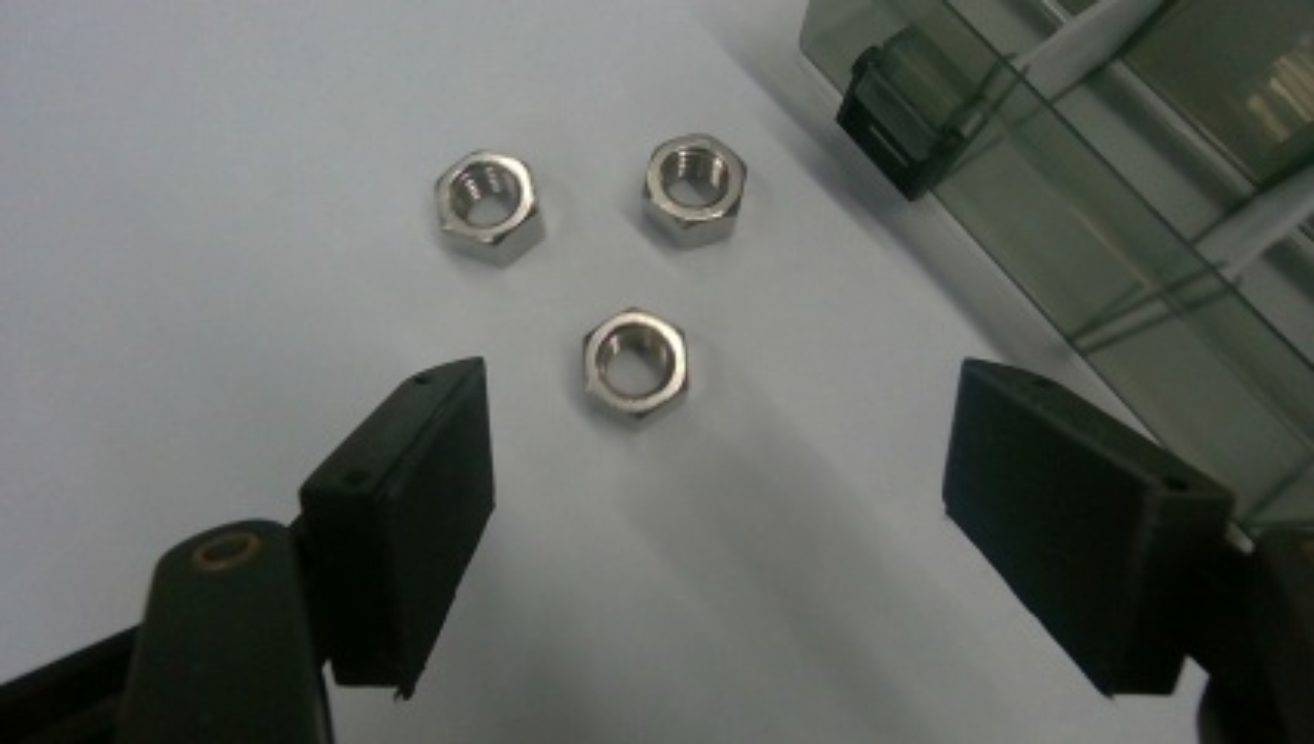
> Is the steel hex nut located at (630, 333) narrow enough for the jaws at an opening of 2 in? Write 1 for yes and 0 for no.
1
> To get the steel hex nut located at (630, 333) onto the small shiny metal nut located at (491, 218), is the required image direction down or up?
up
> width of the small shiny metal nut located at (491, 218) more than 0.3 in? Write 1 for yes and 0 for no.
1
